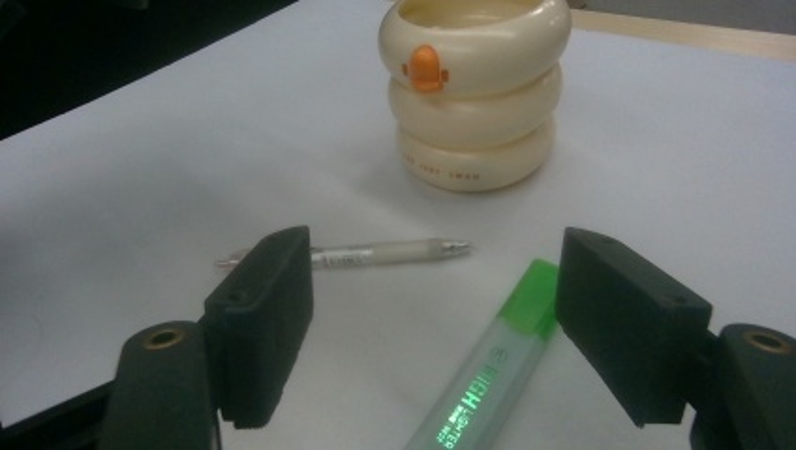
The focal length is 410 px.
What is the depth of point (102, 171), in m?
0.337
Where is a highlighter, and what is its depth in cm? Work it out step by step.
Location: (489, 375)
Opposite edges: (472, 351), (523, 386)
Apparent size = √((523 − 472)² + (386 − 351)²) = 62 px
Real size ≈ 2.4 cm
Depth = focal length × real size ÷ apparent size = 410 × 2.4 ÷ 62 = 15.9 cm
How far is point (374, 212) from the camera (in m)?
0.258
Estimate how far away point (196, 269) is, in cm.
24.7
